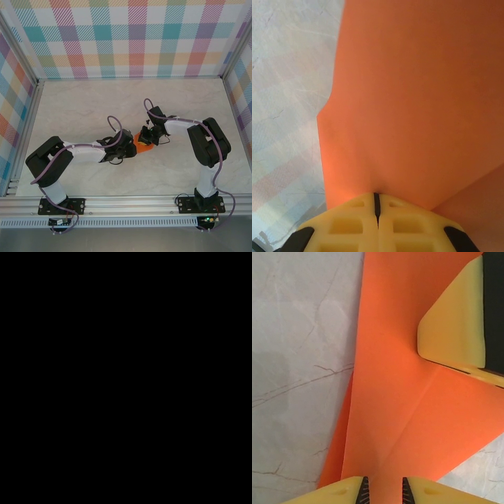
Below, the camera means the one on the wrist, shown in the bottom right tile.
How far does the camera sit from the paper at <400, 367> (cm)? Just the number.
=> 11.0
Hey, is the hand aimed at the paper at <400, 367> to within about 2 centimetres?
=> nope
